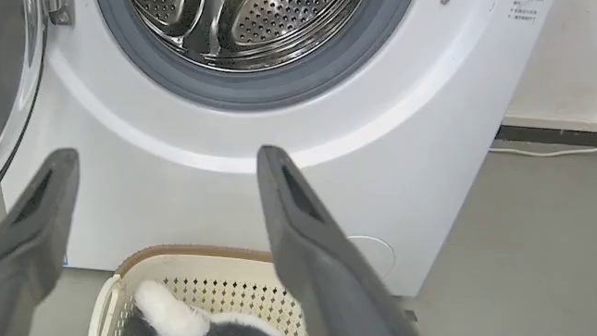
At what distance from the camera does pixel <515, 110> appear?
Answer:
Approx. 1222mm.
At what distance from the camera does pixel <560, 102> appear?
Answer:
Approx. 1235mm.
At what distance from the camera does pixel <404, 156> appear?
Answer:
Approx. 590mm.
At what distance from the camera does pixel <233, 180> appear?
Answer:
Approx. 568mm.
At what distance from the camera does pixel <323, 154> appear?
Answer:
Approx. 575mm.
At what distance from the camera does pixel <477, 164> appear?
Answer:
Approx. 613mm.
